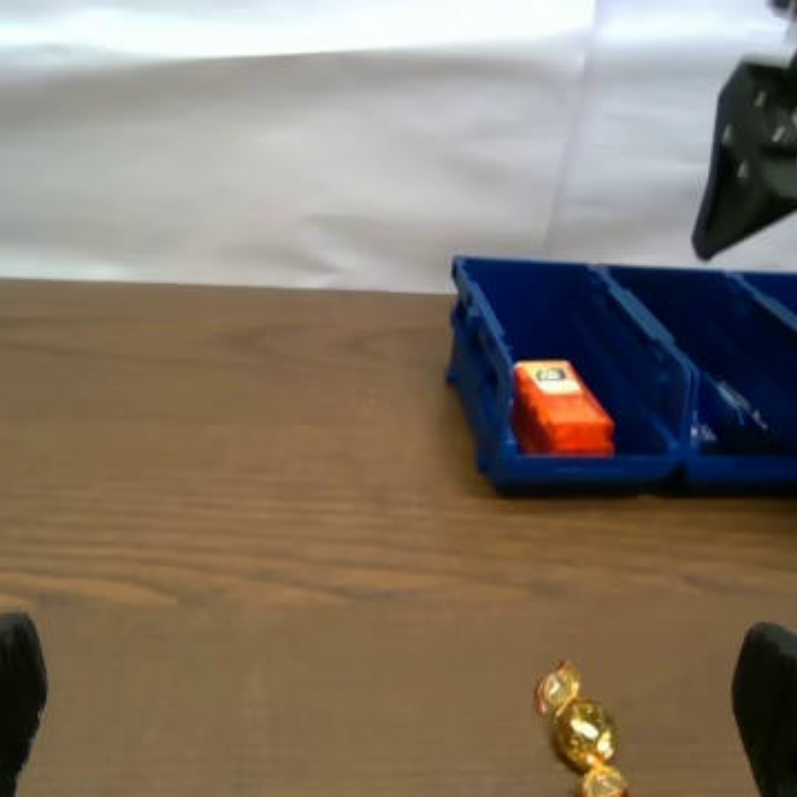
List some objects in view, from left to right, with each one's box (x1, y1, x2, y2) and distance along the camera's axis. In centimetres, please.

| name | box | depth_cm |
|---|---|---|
| orange box | [511, 361, 613, 456] | 39.2 |
| gold wrapped candy | [536, 662, 629, 797] | 26.4 |

